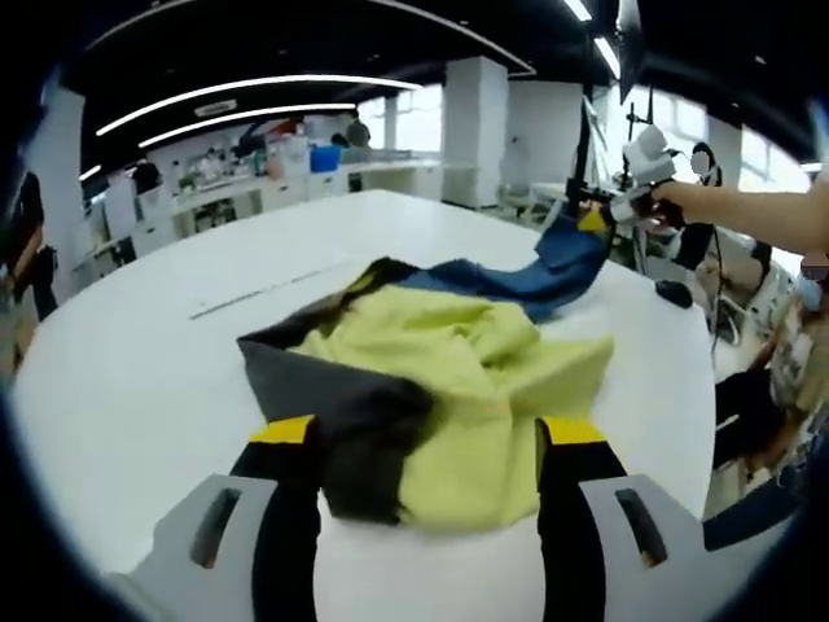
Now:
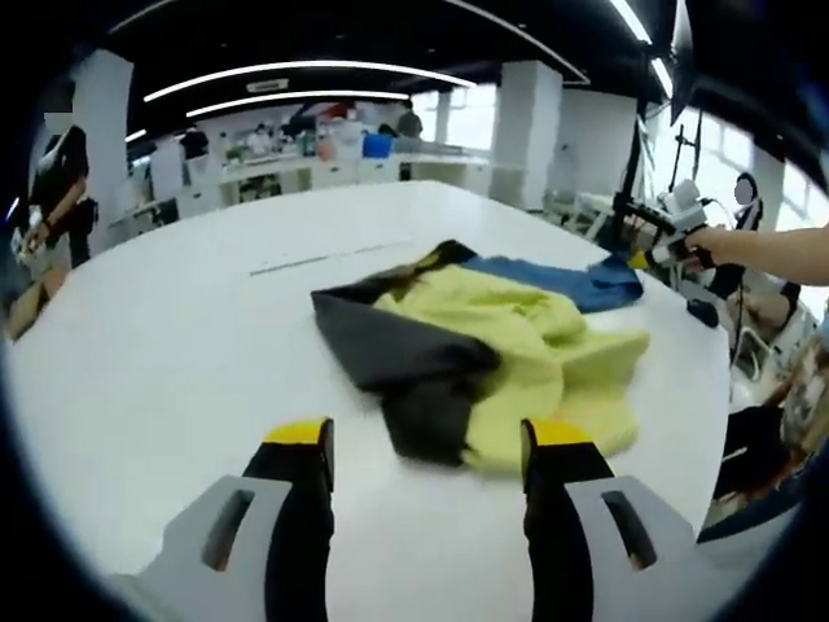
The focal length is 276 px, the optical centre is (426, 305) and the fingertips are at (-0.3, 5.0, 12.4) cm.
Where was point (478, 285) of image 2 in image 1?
[414, 306]
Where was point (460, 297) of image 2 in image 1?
[395, 321]
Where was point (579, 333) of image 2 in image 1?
[531, 345]
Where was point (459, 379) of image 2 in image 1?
[389, 428]
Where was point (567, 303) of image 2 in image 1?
[516, 311]
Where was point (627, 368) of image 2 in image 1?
[591, 382]
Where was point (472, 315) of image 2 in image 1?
[405, 346]
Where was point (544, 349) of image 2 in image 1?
[486, 379]
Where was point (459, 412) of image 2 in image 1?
[388, 469]
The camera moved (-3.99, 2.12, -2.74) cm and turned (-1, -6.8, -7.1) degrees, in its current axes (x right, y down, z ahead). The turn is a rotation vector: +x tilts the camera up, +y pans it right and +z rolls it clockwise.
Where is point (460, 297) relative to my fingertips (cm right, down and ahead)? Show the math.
In image 1: (395, 321)
Lens distortion: small
Without the rotation = (395, 321) rotated by (1, 6.8, 7.1) degrees = (426, 314)
Shift in x = 426 - 460 = -34 px
Pixels from centre = 426 - 426 = 0 px
Depth = (focal length × move right - pixels from centre × move ahead) / shift = (276 × (-3.99) - 0 × (-2.74)) / (-34) = (-1101.24 - 0) / (-34) = -1101.24 / (-34) = 32.4 cm
Right of the camera = (x - centre x) × depth / focal length = (460 - 426) × 32.4 / 276 = 4.0 cm
Down from the camera = (y - centre y) × depth / focal length = (297 - 305) × 32.4 / 276 = -0.9 cm
From the fingertips = (right, down, depth) - fingertips = (4.0, -0.9, 32.4) - (-0.3, 5.0, 12.4) = (4.3, -5.9, 20.0) cm
Is that point where the fingertips would close? no
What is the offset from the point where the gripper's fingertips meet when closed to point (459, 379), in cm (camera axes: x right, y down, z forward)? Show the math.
In image 1: (389, 428)
Lens distortion: too large to triangulate
Depth by eye ≈ 19.5 cm
Right of the camera = (x - centre x) × depth / focal length = (459 - 426) × 19.5 / 276 = 2.3 cm
Down from the camera = (y - centre y) × depth / focal length = (379 - 305) × 19.5 / 276 = 5.2 cm
From the fingertips = (right, down, depth) - fingertips = (2.3, 5.2, 19.5) - (-0.3, 5.0, 12.4) = (2.6, 0.2, 7.1) cm
Is that point where the fingertips would close? no
